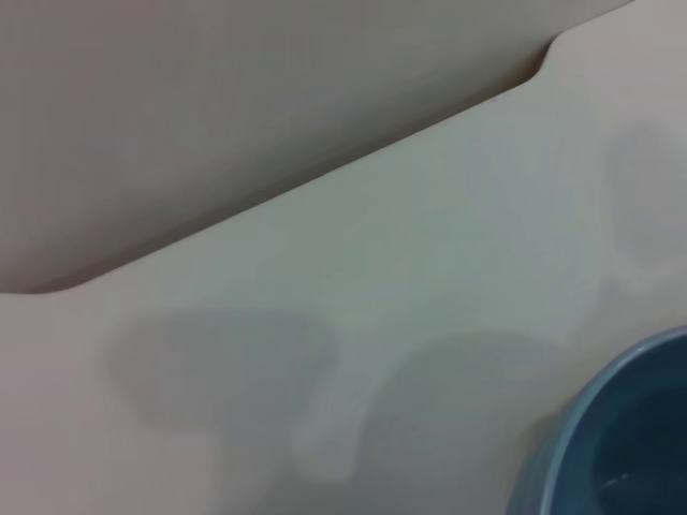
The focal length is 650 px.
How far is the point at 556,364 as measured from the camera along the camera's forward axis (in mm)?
335

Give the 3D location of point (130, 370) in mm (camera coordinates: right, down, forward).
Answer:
(-98, 53, 312)

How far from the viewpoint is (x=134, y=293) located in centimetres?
33.3

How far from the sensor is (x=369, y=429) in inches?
12.16

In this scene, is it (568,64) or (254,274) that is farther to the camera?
(568,64)

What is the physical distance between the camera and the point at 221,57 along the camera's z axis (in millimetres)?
291

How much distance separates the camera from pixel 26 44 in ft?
0.769

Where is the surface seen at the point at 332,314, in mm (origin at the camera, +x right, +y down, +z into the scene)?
(-2, 28, 337)

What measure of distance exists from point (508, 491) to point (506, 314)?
0.296ft

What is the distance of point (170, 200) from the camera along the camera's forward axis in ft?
1.186

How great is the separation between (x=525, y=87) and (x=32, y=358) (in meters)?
0.335

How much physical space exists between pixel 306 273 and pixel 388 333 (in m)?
0.054

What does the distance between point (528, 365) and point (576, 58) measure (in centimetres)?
23.4

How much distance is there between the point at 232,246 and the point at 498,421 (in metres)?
0.163

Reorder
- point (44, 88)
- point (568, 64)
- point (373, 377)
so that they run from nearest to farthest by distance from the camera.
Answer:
point (44, 88)
point (373, 377)
point (568, 64)

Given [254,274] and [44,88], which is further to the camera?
[254,274]

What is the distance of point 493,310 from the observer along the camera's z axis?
34.7 centimetres

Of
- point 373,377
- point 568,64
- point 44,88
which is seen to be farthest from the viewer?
point 568,64

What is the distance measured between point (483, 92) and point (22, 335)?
0.329m

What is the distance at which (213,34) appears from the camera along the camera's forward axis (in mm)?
277

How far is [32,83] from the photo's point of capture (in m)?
0.250

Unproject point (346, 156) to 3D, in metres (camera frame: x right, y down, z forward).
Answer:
(0.006, -0.068, 0.427)

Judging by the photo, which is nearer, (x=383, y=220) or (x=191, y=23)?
(x=191, y=23)
